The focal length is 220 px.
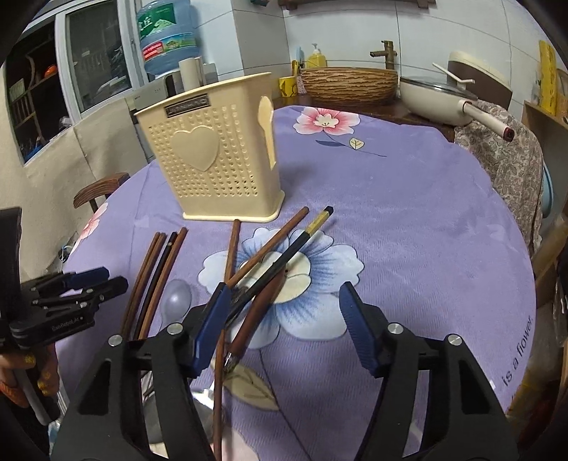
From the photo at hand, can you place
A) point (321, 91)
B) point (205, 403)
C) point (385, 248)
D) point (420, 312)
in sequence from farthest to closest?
point (321, 91) > point (385, 248) > point (420, 312) > point (205, 403)

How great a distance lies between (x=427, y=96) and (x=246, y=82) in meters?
0.592

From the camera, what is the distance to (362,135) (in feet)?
1.315

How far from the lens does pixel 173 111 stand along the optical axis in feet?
0.550

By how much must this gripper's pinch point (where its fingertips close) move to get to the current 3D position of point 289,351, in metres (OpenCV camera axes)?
(0.003, 0.049, 0.006)

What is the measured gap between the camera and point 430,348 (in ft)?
0.203

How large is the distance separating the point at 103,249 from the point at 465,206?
0.509 metres

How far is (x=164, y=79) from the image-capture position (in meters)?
0.593

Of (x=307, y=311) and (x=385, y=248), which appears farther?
(x=385, y=248)

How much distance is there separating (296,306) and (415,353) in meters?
0.113

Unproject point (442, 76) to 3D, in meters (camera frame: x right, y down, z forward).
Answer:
(0.733, -0.706, 0.616)

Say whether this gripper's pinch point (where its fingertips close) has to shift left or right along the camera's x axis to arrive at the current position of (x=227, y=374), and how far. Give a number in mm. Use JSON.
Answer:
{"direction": "left", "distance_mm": 41}

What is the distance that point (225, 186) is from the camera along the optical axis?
0.739ft

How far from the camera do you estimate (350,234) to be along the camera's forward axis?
210mm

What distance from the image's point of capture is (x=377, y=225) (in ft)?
0.695

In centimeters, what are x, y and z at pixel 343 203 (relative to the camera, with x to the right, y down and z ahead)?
(7.0, -3.0, 25.1)

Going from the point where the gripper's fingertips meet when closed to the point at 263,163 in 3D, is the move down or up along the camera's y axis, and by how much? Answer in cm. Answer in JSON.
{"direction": "up", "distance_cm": 9.9}

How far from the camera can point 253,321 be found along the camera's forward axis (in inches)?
6.01

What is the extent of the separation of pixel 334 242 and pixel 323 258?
0.075 feet

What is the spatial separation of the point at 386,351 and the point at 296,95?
113.2 cm

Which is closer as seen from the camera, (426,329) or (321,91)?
(426,329)

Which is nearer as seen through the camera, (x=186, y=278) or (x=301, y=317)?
(x=301, y=317)

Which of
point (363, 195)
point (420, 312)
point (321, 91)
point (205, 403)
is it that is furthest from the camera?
point (321, 91)

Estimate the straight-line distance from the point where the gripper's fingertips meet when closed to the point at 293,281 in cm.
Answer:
5.5

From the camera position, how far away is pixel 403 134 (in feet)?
1.210

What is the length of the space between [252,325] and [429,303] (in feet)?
0.457

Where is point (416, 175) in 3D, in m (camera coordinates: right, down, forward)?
(0.191, -0.077, 0.267)
